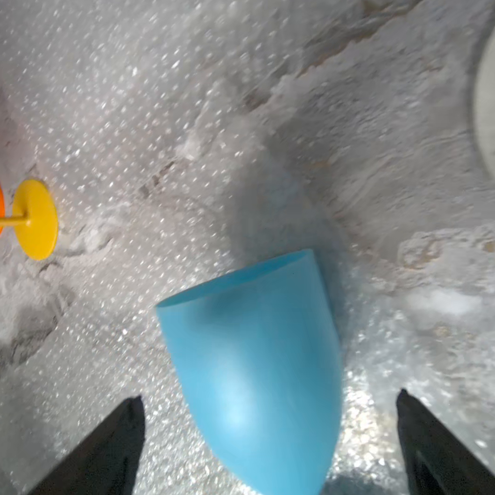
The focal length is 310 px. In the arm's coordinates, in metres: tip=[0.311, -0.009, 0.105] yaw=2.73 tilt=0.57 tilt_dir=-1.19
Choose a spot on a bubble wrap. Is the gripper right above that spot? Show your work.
Bubble wrap: at (235, 117)
Going straight down, the gripper lands at: (322, 358)
Error right in the image ≈ -0.074 m
Error up in the image ≈ 0.116 m
Image right, in the arm's axes = (cos(yaw), sin(yaw)) = (cos(2.73), sin(2.73)) = (-0.916, 0.400)
Image up, in the arm's axes = (-sin(yaw), cos(yaw)) = (-0.400, -0.916)
Move = error right * image right + error up * image up = -0.074 * (-0.916, 0.400) + 0.116 * (-0.400, -0.916) = (0.021, -0.136) m
New position = tip + move = (0.311, -0.009) + (0.021, -0.136) = (0.332, -0.145) m
Distance to move = sqrt(0.021^2 + (-0.136)^2) = 0.138 m
Lined up (within 0.02 m)? 0.138 >= 0.02, so no
